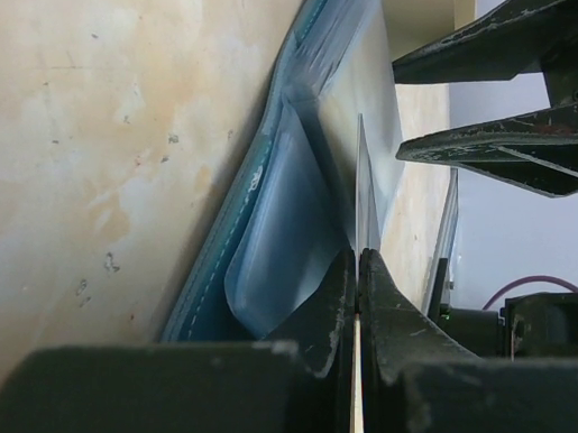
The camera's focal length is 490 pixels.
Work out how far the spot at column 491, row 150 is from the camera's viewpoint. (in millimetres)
173
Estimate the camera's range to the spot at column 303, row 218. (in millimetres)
136
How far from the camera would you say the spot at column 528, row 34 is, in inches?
6.7
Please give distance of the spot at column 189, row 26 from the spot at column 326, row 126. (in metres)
0.050
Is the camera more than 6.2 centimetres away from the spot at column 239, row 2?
Yes.
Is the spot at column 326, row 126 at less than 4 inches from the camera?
No.
